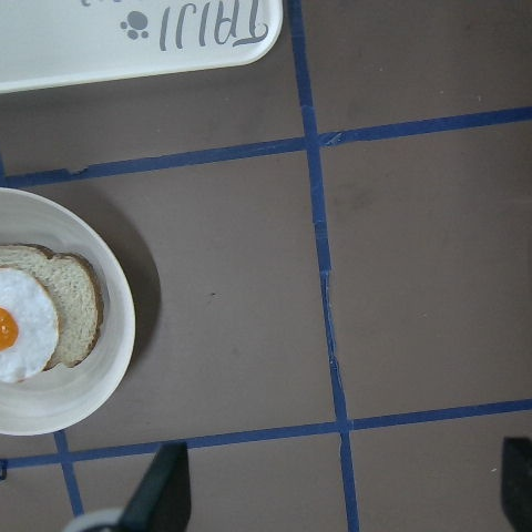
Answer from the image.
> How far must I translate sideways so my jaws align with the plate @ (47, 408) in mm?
226 mm to the left
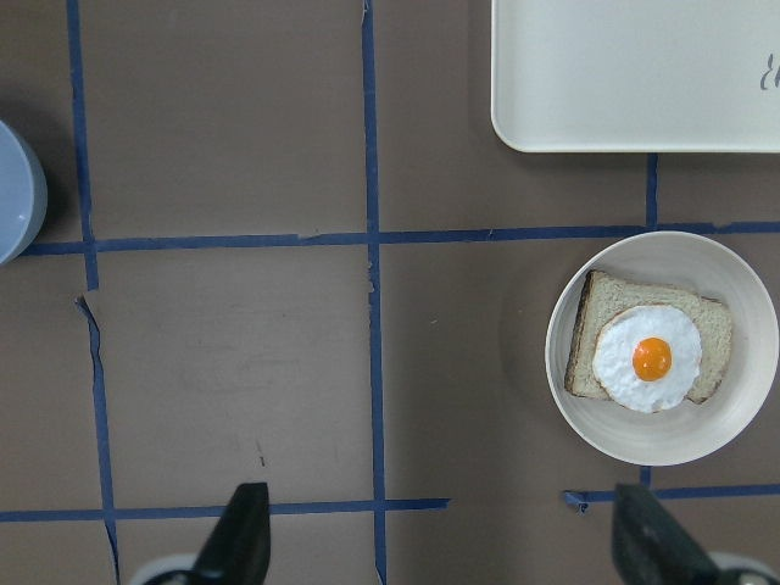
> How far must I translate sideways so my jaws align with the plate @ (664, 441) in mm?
221 mm to the right
